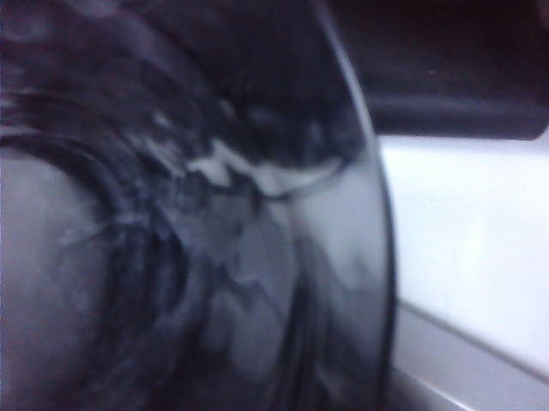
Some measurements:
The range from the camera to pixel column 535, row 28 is 12.8 centimetres.
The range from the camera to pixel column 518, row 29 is 12.8 centimetres.
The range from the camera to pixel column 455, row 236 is 12.7 centimetres.
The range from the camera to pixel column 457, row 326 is 11.1 centimetres.
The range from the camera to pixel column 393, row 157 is 14.0 centimetres.
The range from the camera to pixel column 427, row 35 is 12.4 centimetres.
